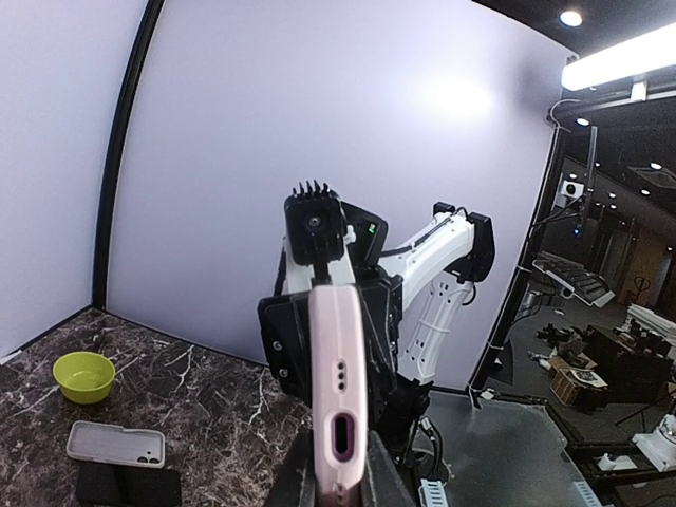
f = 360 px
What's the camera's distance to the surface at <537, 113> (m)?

Around 0.692 m

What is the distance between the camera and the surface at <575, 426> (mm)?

Around 2073 mm

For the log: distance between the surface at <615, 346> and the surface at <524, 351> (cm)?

Around 101.0 cm

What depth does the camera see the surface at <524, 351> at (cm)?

Around 337.2 cm

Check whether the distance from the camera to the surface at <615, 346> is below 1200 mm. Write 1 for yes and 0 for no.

0

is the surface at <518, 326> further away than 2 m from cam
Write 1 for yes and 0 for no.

1

